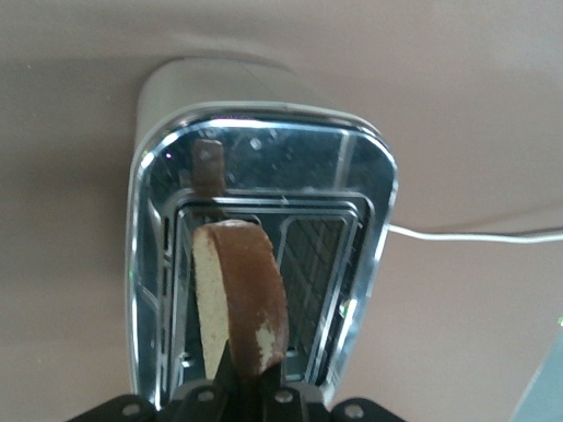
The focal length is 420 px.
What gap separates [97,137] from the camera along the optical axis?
1.205 ft

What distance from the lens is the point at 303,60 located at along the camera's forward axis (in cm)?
38.5

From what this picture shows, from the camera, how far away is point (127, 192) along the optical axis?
0.396 meters

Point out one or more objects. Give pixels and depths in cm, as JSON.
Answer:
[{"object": "toaster", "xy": [366, 220], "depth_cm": 25.2}, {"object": "bread", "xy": [238, 296], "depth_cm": 13.1}]

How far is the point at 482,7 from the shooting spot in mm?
407

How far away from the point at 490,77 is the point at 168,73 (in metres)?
0.332

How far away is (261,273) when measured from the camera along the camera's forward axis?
0.137 m

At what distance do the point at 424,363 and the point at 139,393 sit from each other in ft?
1.613

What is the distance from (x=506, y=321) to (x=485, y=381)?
5.09 inches

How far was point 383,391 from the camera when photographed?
639 mm

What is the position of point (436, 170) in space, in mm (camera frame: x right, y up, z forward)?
(177, 47, 480)

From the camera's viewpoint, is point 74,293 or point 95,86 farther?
point 74,293

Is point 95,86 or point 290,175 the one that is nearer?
point 290,175

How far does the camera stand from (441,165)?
478 millimetres

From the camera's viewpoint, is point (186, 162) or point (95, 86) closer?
point (186, 162)

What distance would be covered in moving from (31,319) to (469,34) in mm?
525

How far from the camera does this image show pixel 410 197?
487 mm

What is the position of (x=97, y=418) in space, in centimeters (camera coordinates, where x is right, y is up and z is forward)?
(-4.7, -5.3, 10.7)
